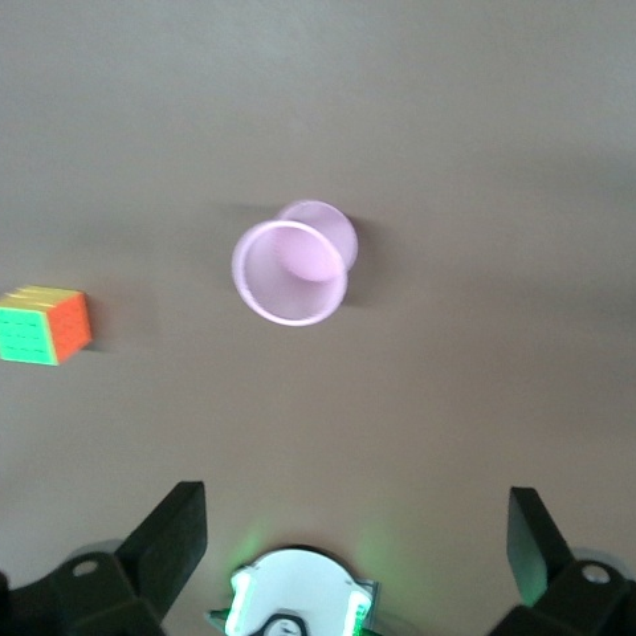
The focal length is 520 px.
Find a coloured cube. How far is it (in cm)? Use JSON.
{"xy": [36, 323], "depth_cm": 50.1}
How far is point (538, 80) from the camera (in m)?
0.429
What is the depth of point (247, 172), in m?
0.481
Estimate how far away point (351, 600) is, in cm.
66.0
